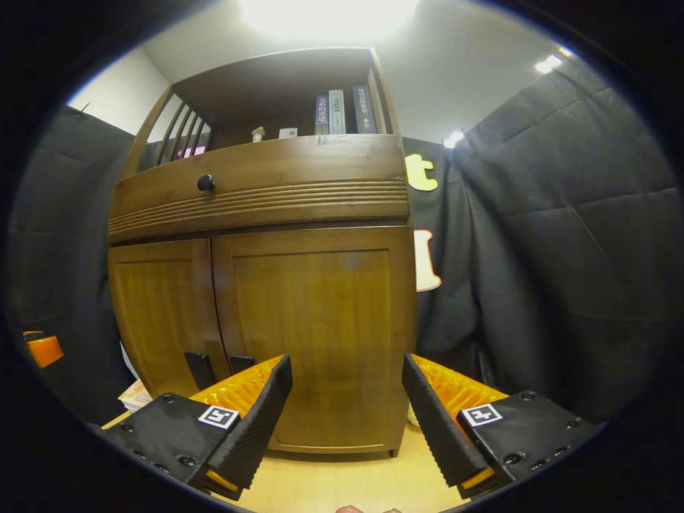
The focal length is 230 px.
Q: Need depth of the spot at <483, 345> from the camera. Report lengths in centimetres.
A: I'd say 84.9 centimetres.
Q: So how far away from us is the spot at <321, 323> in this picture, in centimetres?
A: It's about 28.6 centimetres away.
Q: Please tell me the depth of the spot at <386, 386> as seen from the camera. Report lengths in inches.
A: About 11.1 inches.
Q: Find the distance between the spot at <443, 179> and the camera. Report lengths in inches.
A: 42.7 inches from the camera.
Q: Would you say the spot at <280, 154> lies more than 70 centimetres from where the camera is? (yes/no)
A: No.
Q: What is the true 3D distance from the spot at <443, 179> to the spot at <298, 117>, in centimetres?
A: 82.2 centimetres
